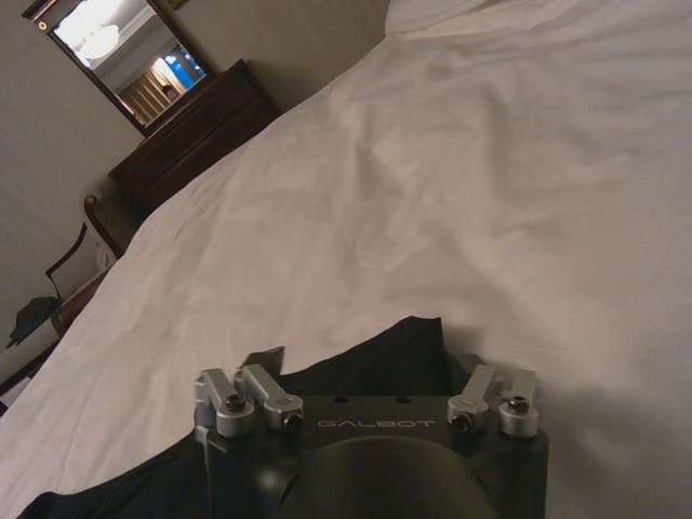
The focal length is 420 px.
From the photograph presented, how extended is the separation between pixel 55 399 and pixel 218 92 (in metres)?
2.418

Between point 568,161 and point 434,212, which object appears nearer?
point 568,161

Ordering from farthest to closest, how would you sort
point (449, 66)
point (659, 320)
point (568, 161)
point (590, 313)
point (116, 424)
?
point (449, 66) → point (116, 424) → point (568, 161) → point (590, 313) → point (659, 320)

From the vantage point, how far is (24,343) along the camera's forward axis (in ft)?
9.697

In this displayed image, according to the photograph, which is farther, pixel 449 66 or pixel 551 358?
pixel 449 66

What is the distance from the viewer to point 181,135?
2668mm

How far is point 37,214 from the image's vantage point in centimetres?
317.5

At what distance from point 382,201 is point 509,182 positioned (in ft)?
0.432

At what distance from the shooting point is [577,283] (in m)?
0.196

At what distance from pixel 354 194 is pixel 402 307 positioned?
188mm

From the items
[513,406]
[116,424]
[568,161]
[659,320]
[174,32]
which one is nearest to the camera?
[513,406]

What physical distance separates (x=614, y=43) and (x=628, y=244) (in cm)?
25.1

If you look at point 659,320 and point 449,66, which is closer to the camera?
point 659,320

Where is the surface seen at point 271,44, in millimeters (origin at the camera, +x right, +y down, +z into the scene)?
(-487, -1532, 2958)

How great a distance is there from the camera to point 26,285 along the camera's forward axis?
3.380m

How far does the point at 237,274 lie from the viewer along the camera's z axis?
46.6cm

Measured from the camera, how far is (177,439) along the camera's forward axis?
319 millimetres

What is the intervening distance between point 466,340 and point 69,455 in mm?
375

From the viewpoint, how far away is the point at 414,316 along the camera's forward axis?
0.234 m

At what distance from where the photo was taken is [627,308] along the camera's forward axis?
0.171 m

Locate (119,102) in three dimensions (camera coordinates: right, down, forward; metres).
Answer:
(-1.541, -1.119, 2.923)

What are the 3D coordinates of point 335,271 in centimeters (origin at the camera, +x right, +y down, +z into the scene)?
(-0.5, 0.8, 35.6)

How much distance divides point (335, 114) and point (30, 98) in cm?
307.6
